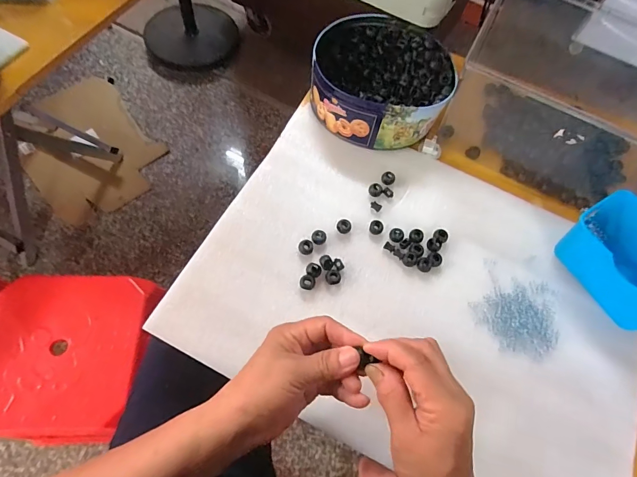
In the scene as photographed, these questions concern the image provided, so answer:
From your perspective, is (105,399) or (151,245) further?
(151,245)

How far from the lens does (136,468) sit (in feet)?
0.881

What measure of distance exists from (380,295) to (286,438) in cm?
54.0

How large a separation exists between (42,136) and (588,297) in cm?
130.9

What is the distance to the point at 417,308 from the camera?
43.3 cm

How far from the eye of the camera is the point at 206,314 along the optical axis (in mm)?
399

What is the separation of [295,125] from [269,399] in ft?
1.233

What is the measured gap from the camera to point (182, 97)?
3.940ft

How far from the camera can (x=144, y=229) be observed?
1.003 m

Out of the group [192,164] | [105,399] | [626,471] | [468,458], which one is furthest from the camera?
[192,164]

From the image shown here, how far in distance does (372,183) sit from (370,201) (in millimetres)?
26

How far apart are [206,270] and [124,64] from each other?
1.133 metres

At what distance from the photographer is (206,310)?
1.315ft

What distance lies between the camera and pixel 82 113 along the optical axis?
1143mm

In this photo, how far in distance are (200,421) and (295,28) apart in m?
1.155

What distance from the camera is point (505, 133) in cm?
54.8

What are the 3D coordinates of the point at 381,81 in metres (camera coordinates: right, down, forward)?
(0.095, -0.236, 0.560)

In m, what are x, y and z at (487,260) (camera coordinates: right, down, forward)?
(0.210, 0.027, 0.463)

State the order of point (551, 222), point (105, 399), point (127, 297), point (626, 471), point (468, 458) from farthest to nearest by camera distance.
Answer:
point (127, 297) > point (105, 399) > point (551, 222) > point (626, 471) > point (468, 458)

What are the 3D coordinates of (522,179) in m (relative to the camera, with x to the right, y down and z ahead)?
(0.287, -0.083, 0.524)

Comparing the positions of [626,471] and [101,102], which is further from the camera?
[101,102]

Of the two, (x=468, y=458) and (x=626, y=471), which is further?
(x=626, y=471)

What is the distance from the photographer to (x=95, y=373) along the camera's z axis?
22.87 inches
